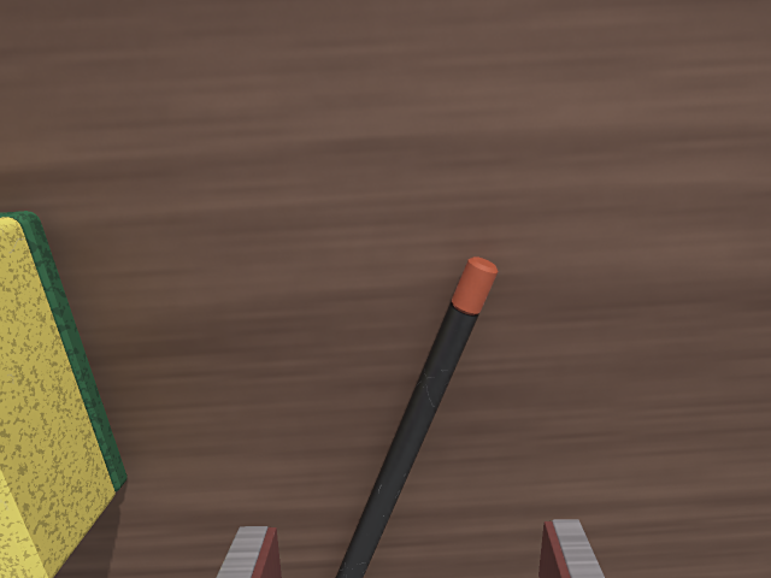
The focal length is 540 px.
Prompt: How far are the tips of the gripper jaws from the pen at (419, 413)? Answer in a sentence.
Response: Measured at the fingertips, my distance to the pen at (419, 413) is 3.6 cm.

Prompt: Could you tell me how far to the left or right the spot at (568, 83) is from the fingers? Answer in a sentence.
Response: To line the gripper up with the spot at (568, 83), it needs to move 4.0 cm right.

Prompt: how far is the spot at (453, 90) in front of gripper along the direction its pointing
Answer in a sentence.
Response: For the fingertips to be even with the spot at (453, 90), the arm must advance 2.6 cm.

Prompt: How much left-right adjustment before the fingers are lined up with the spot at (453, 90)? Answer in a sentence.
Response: The lateral move that lines the hand up with the spot at (453, 90) is 1.2 cm right.

